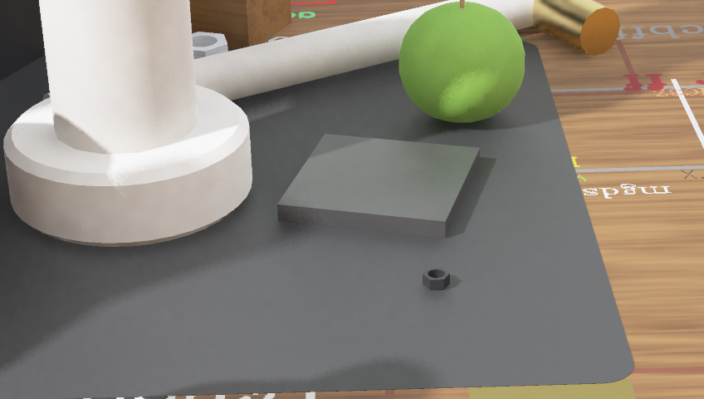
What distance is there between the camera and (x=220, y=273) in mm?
682

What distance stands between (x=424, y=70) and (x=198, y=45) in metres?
0.161

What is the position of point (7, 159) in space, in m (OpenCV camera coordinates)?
(-0.150, -0.018, 0.716)

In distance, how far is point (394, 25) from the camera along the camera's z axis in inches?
34.13

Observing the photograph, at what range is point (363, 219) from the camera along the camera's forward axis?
71.0 centimetres

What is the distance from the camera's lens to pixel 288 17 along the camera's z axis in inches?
36.78

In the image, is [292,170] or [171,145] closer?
[171,145]

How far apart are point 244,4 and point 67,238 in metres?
0.231

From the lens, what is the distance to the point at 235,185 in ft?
2.367

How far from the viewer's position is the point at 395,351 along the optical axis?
62.5 centimetres

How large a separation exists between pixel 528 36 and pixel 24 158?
322 millimetres

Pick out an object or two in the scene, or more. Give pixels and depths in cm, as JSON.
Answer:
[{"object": "nut", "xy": [436, 278], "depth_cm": 66.3}]

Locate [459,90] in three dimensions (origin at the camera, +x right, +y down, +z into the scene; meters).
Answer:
(0.051, -0.052, 0.778)

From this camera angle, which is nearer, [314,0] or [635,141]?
[635,141]

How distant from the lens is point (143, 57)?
690mm

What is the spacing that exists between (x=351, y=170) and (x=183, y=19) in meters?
0.106

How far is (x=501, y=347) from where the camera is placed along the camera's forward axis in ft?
2.051

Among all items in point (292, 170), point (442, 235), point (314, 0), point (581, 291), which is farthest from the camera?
point (314, 0)
